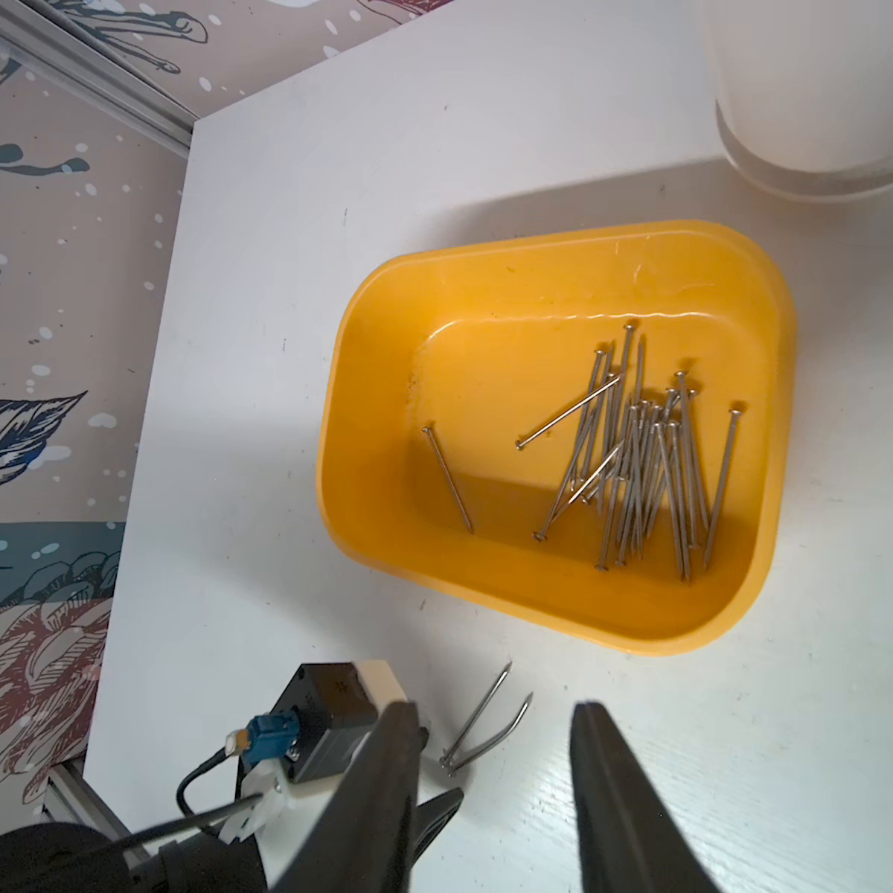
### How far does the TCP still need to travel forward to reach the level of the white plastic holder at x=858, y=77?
12.4cm

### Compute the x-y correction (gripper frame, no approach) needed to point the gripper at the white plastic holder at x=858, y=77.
11.2cm to the right, then 11.3cm up

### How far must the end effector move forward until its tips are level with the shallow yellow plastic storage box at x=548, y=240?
18.7cm

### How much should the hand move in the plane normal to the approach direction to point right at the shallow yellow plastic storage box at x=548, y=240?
2.5cm to the right, then 6.1cm up

